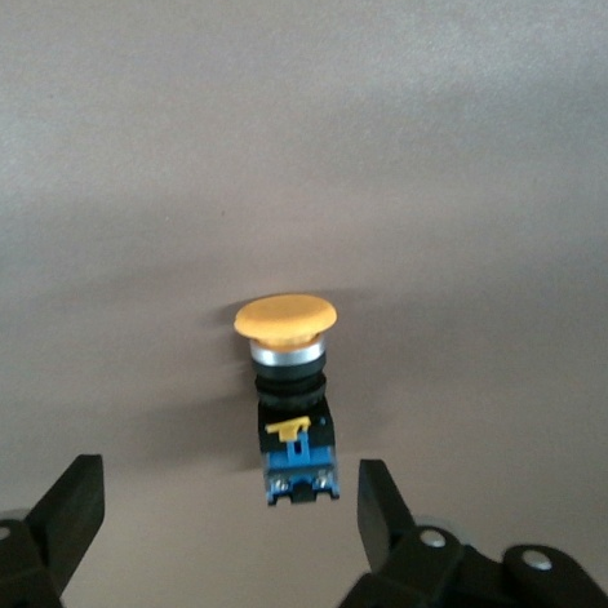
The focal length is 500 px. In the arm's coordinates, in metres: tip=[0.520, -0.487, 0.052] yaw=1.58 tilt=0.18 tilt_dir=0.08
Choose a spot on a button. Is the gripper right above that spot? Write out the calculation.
Button: at (289, 395)
Going straight down, the gripper lands at: (237, 408)
Offset right in the image ~ 0.021 m
Offset up in the image ~ 0.019 m
Image right, in the arm's axes = (cos(yaw), sin(yaw)) = (cos(1.58), sin(1.58)) = (-0.009, 1.000)
Image up, in the arm's axes = (-sin(yaw), cos(yaw)) = (-1.000, -0.009)
Move = offset right * image right + offset up * image up = 0.021 * (-0.009, 1.000) + 0.019 * (-1.000, -0.009) = (-0.019, 0.021) m
New position = tip + move = (0.520, -0.487) + (-0.019, 0.021) = (0.501, -0.466) m
Length of the move = sqrt((-0.019)**2 + 0.021**2) = 0.028 m
Lined up (within 0.02 m)? 0.028 >= 0.02, so no
